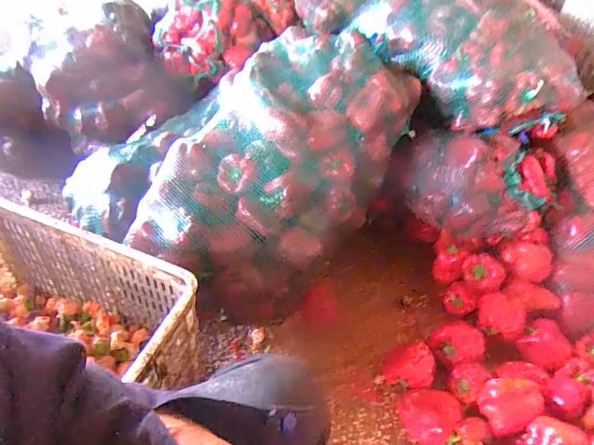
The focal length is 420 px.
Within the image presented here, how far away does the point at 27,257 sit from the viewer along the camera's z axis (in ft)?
2.930

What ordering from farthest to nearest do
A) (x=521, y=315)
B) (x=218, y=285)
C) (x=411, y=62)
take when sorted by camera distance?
(x=411, y=62), (x=521, y=315), (x=218, y=285)

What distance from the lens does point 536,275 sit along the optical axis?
1032mm

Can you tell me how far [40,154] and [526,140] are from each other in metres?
1.420

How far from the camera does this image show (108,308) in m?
0.902

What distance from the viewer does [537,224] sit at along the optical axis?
1042 mm

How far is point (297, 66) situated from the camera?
1.035 m

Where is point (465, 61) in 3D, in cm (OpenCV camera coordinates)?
(44.0, -42.0, 109.9)

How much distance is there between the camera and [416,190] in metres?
1.161

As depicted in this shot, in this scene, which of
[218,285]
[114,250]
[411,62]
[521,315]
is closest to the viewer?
[114,250]

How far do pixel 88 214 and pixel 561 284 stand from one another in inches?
45.62

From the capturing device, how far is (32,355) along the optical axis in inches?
12.34

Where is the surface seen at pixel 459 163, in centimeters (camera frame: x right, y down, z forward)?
(40.8, -14.9, 106.0)

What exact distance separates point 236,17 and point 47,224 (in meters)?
0.915

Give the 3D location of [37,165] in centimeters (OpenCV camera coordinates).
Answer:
(-80.1, -17.7, 130.2)

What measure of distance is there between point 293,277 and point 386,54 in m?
0.680

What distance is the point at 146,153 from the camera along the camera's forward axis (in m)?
1.080

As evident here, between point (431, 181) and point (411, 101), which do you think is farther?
point (431, 181)

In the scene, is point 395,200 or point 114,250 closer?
point 114,250

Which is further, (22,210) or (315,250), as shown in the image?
(315,250)

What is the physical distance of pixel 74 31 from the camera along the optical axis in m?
1.194

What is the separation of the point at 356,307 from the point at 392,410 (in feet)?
0.788

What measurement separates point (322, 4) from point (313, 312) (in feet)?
2.823
